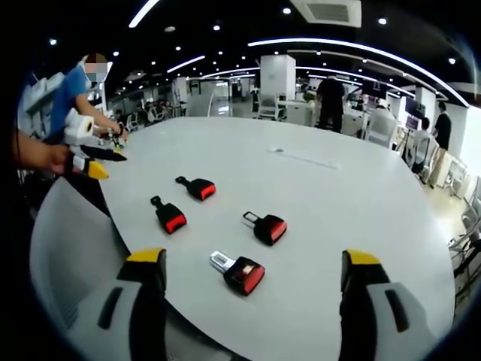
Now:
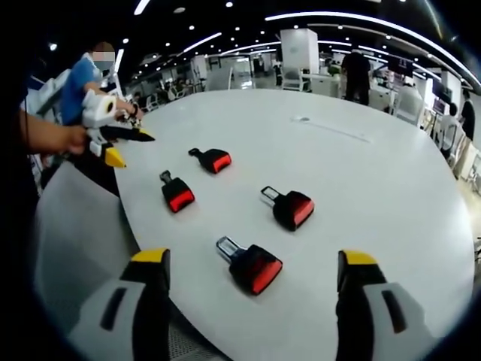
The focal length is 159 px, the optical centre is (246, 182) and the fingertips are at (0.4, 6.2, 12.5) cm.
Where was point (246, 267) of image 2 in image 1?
[237, 273]
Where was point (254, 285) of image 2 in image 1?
[244, 286]
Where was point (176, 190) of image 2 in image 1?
[170, 214]
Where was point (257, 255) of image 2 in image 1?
[244, 263]
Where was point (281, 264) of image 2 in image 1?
[264, 270]
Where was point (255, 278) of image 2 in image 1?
[245, 281]
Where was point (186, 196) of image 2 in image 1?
[179, 220]
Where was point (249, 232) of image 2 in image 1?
[235, 247]
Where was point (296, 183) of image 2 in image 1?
[271, 208]
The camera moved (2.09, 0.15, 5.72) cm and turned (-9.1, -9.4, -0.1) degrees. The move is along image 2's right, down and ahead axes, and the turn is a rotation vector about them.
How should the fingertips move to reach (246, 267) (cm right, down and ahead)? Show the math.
Match in image 1: (237, 273)
Lens distortion: too large to triangulate
Estimated depth ≈ 15.7 cm
Right of the camera ≈ 0.0 cm
Down from the camera ≈ 9.3 cm
From the fingertips = (right, down, depth) - fingertips = (0.0, 9.3, 15.7) - (0.4, 6.2, 12.5) = (-0.4, 3.1, 3.2) cm
Between the fingers? no
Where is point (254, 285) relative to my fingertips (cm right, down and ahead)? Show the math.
Match in image 1: (244, 286)
Lens distortion: too large to triangulate
Estimated depth ≈ 14.2 cm
Right of the camera ≈ 0.8 cm
Down from the camera ≈ 10.8 cm
From the fingertips = (right, down, depth) - fingertips = (0.8, 10.8, 14.2) - (0.4, 6.2, 12.5) = (0.4, 4.6, 1.7) cm
Between the fingers? no
